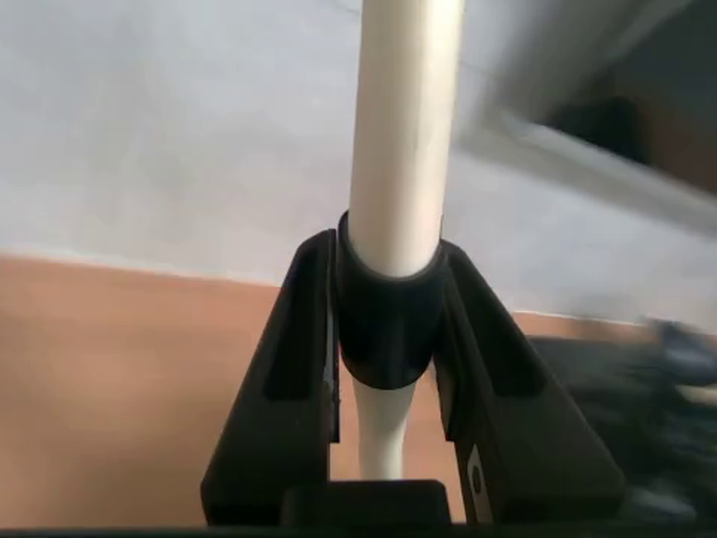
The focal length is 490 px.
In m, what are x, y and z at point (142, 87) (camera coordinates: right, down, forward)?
(-0.225, -0.189, 0.495)

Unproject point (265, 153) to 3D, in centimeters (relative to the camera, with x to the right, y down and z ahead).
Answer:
(-11.7, -14.5, 60.4)

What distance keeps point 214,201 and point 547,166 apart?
1.475ft

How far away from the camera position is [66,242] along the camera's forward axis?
59.7cm

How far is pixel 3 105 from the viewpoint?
0.460 m

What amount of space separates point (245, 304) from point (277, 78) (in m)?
0.316

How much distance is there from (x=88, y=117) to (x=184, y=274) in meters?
0.257

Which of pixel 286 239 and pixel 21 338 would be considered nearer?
pixel 21 338

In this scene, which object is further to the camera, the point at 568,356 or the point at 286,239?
the point at 568,356

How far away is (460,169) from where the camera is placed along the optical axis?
69.7 centimetres

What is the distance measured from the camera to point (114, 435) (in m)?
0.467

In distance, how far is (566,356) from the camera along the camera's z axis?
90.8cm

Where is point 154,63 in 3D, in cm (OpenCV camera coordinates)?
(-20.7, -20.8, 48.4)

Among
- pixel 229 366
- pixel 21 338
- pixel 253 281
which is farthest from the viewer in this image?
pixel 253 281

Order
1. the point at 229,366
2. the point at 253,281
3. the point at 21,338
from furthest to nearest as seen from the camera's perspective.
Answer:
the point at 253,281, the point at 229,366, the point at 21,338

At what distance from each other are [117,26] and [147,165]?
15.5 cm

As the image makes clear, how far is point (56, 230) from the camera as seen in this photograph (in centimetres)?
58.1

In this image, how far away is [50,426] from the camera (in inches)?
17.43

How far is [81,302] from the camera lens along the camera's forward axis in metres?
0.560

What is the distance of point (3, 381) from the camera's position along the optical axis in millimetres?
450

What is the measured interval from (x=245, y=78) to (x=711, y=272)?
106.6 cm

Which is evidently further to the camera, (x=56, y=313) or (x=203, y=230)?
(x=203, y=230)

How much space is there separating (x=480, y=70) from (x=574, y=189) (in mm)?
213
